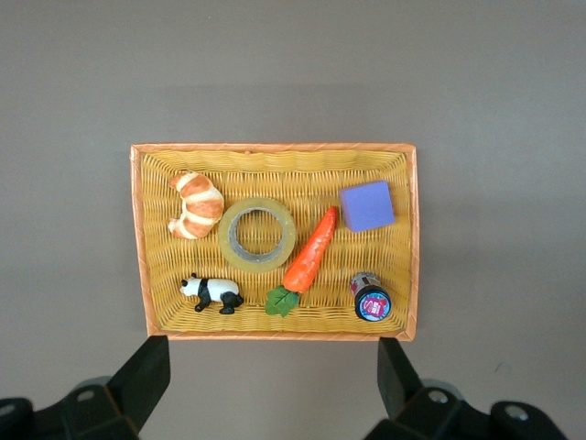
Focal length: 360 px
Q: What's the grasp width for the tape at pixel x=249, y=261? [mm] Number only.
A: 110
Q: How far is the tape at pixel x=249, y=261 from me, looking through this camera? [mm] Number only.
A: 516
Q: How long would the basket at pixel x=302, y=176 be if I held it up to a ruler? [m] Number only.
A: 0.396
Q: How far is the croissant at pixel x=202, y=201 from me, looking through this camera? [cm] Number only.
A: 50.4
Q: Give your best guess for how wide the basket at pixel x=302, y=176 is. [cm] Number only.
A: 27.8
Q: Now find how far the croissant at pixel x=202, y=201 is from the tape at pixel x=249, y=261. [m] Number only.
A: 0.109
